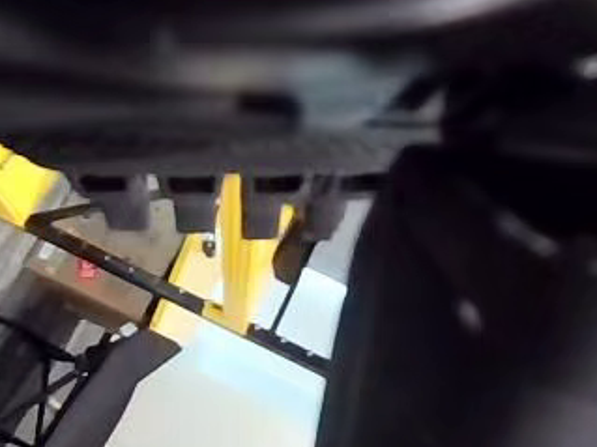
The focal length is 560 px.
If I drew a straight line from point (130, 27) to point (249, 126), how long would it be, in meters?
0.018 meters
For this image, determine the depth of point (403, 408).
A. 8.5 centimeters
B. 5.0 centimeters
B.
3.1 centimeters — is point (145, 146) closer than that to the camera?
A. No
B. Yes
A.
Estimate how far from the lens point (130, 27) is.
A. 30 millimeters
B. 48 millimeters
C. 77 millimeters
B.
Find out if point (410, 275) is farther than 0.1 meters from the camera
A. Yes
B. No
B.
